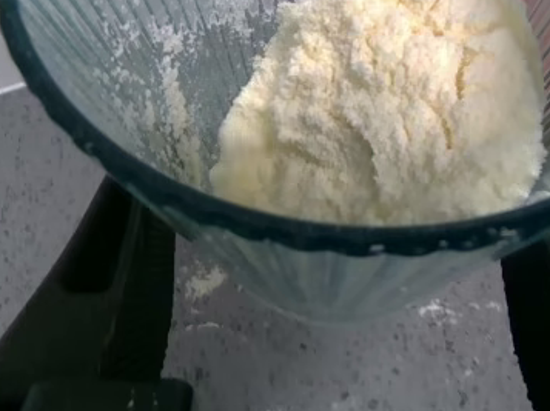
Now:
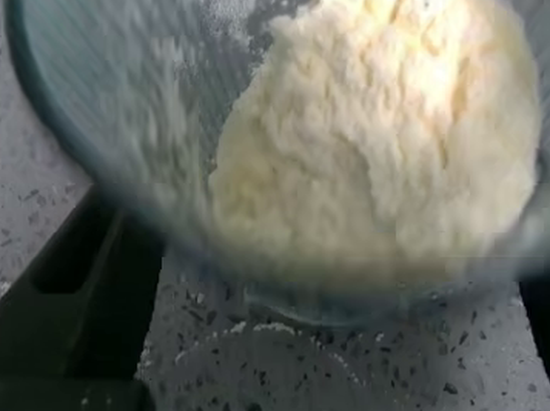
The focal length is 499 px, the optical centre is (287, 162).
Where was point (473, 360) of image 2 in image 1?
[316, 331]
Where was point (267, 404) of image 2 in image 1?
[206, 367]
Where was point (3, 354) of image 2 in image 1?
on the gripper
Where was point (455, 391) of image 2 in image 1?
[306, 348]
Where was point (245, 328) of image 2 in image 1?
[193, 329]
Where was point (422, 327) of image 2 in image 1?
[288, 316]
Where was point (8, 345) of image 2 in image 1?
on the gripper
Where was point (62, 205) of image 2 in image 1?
hidden
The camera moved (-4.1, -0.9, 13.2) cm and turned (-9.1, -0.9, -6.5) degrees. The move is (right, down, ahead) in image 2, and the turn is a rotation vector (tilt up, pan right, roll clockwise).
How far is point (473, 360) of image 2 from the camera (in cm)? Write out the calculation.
In image 1: (316, 331)
Lens distortion: small
Corrected for the turn = (316, 331) rotated by (9.1, 0.9, 6.5) degrees = (308, 249)
Disparity in x = 308 - 473 = -165 px
Pixels from centre = 308 - 287 = 21 px
Depth = (focal length * move right - pixels from centre * move ahead) / disparity = (499 * (-4.1) - 21 * 13.2) / (-165) = (-2045.9 - 277.2) / (-165) = -2323.1 / (-165) = 14.1 cm
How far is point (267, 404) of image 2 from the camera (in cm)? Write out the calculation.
In image 1: (206, 367)
Lens distortion: small
Corrected for the turn = (206, 367) rotated by (9.1, 0.9, 6.5) degrees = (201, 270)
Disparity in y = 270 - 404 = -134 px
Pixels from centre = 270 - 162 = 108 px
Depth = (focal length * move down - pixels from centre * move ahead) / disparity = (499 * (-0.9) - 108 * 13.2) / (-134) = (-449.1 - 1425.6) / (-134) = -1874.7 / (-134) = 14.0 cm
